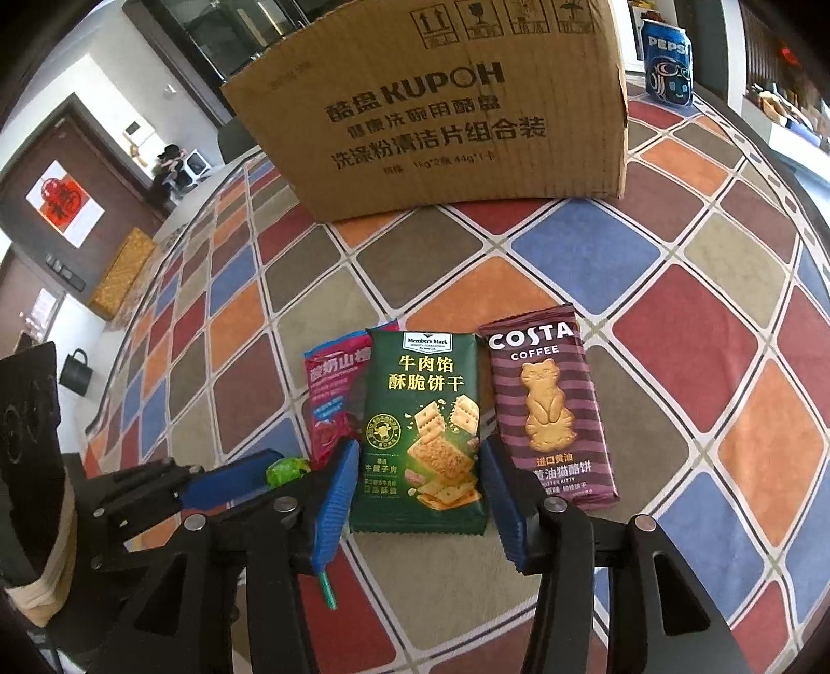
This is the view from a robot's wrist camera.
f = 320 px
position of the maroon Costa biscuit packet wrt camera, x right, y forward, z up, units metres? (0.049, 0.109, -0.028)
